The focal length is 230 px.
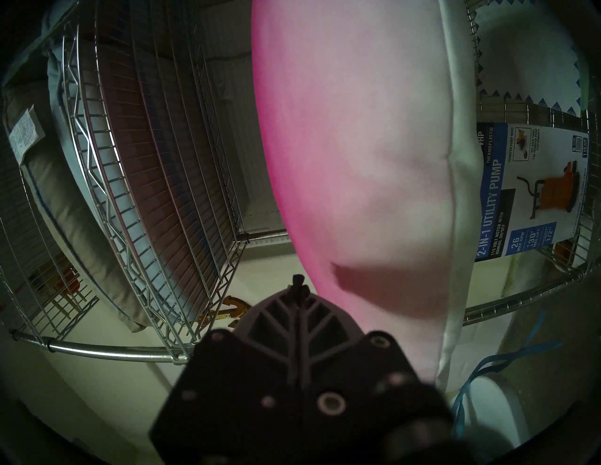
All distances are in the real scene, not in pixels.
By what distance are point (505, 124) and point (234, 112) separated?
716mm

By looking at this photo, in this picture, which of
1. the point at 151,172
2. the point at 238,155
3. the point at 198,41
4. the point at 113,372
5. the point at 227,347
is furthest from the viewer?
the point at 113,372

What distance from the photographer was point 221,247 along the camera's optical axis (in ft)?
1.858

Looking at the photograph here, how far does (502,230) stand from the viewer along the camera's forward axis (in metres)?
0.290

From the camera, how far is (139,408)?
1.304 meters

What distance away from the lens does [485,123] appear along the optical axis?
0.231m

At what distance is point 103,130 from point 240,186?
554 mm

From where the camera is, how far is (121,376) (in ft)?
3.789

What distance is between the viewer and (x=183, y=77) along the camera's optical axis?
1.500ft

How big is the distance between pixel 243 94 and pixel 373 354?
80.7 centimetres

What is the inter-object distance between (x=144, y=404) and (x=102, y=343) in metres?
0.614

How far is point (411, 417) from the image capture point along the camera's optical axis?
4.5 centimetres

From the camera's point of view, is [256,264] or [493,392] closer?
[493,392]

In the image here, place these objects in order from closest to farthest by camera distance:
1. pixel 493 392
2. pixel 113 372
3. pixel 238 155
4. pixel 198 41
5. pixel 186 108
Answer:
pixel 493 392, pixel 186 108, pixel 198 41, pixel 238 155, pixel 113 372

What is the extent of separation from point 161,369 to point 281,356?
1.473 metres

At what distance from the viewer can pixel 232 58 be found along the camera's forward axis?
636mm

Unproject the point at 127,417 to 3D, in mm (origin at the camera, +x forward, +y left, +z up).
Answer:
(1383, 1361, -1479)

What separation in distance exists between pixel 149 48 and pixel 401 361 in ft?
1.748

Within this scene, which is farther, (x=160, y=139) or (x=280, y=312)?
(x=160, y=139)

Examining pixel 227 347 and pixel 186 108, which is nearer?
pixel 227 347

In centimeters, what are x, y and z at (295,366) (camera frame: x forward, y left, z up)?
(6.5, 0.1, -4.1)

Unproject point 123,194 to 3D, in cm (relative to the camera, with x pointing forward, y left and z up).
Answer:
(26.0, 21.9, 4.6)

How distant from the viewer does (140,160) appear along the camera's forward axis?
30.2 centimetres
